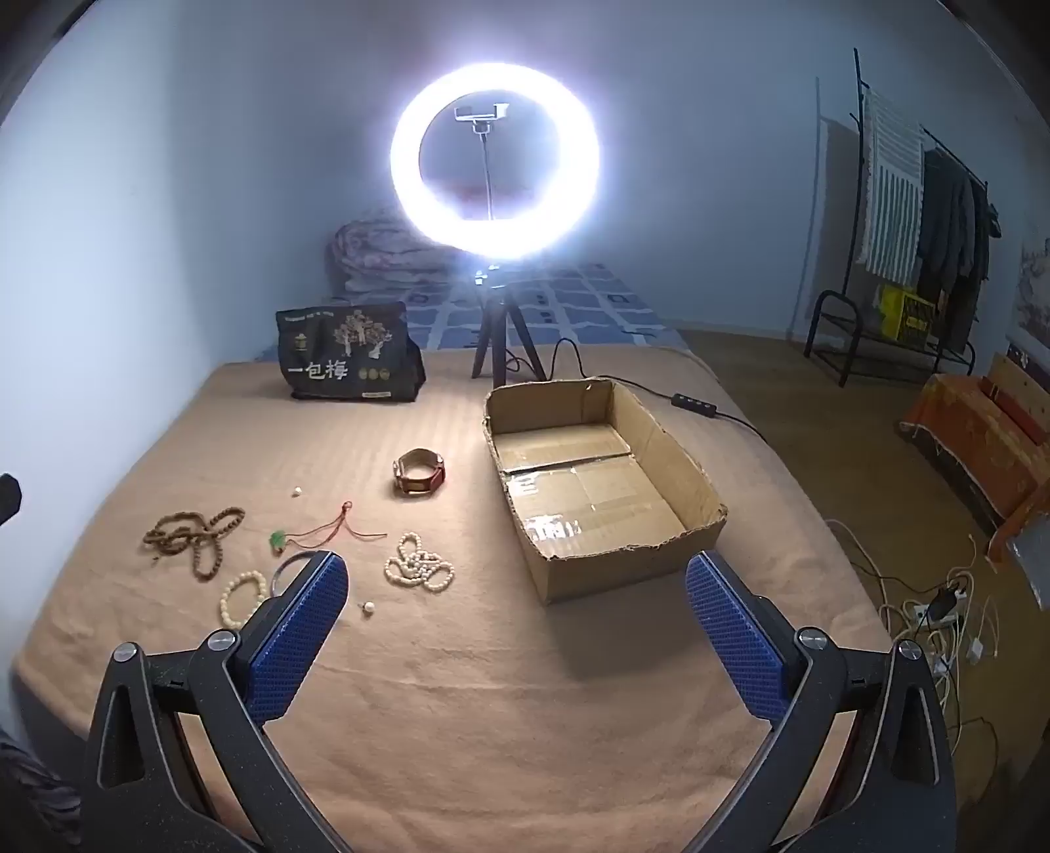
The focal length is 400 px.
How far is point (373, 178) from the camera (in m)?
1.30
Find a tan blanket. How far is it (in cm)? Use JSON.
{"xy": [476, 715], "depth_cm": 23.0}
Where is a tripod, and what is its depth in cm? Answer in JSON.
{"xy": [497, 303], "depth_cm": 52.6}
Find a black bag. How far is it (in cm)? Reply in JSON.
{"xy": [333, 350], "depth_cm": 56.5}
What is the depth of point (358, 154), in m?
1.24
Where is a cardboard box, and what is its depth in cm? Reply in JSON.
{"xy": [610, 504], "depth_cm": 39.9}
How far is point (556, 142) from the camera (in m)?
0.40
